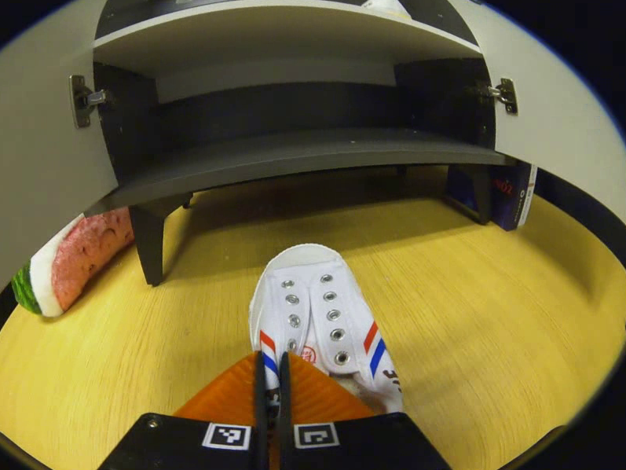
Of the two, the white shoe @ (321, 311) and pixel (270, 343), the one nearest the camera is pixel (270, 343).
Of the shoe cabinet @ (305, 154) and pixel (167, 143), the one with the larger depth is pixel (167, 143).
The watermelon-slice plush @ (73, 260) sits 20cm from the camera.
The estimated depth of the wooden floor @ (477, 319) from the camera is 19cm.
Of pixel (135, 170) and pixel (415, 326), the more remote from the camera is pixel (135, 170).
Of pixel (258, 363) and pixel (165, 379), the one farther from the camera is pixel (165, 379).
